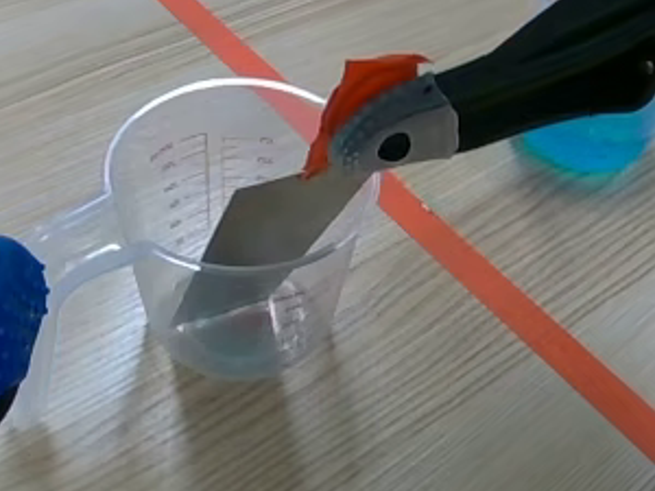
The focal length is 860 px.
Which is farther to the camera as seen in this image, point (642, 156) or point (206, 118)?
point (642, 156)

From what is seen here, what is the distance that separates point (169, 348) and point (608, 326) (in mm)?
188

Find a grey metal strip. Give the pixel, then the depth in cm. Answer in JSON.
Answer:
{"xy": [267, 221], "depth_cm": 25.8}

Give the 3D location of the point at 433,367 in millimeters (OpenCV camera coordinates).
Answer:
(43, 50, 351)

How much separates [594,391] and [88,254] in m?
0.208

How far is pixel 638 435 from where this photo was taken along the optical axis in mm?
340

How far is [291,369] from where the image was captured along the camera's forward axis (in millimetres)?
344

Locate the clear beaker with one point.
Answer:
(158,197)

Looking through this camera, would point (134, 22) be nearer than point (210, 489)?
No

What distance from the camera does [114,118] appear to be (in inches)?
16.97

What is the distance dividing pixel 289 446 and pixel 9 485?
0.100 metres

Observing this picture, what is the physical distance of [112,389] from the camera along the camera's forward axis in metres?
0.329

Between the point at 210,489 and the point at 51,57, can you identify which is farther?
the point at 51,57

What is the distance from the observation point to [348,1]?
52.5cm

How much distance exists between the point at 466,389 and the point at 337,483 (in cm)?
6.8

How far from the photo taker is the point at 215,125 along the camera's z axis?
1.074 feet

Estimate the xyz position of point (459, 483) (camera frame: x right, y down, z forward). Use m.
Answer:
(0.049, 0.088, 0.319)

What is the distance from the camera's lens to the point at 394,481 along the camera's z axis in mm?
317

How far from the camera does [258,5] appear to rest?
1.677ft
